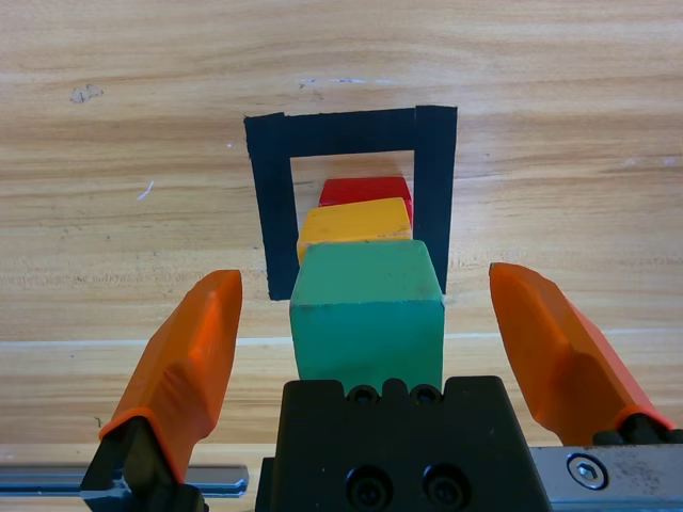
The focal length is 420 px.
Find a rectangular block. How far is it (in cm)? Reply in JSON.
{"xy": [380, 219], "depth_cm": 15.8}
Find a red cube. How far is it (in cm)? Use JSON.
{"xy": [343, 191], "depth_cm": 19.8}
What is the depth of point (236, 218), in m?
0.227
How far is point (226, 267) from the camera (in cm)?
24.0
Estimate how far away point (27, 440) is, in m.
0.309
